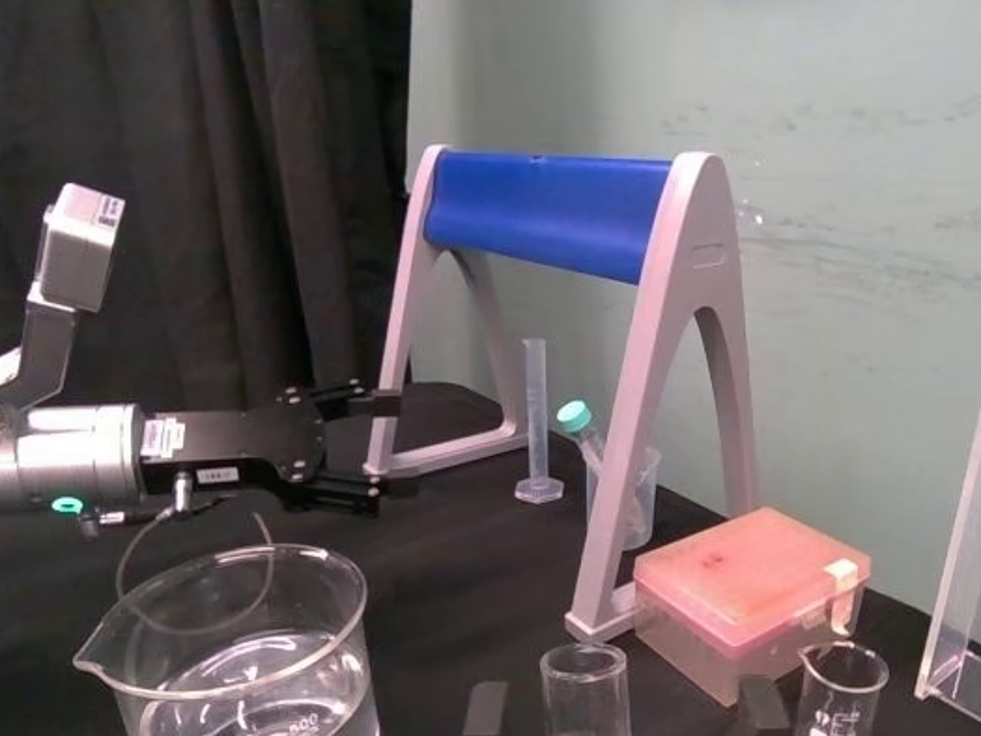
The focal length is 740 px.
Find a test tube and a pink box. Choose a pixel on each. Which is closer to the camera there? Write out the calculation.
Test tube: pixel (539, 488), depth ≈ 62.6 cm
Pink box: pixel (733, 596), depth ≈ 39.4 cm
Compare the depths: 39.4 < 62.6
Closer to the camera: pink box
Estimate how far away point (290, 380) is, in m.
1.076
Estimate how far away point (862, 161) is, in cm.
70.9
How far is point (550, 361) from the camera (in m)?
1.230
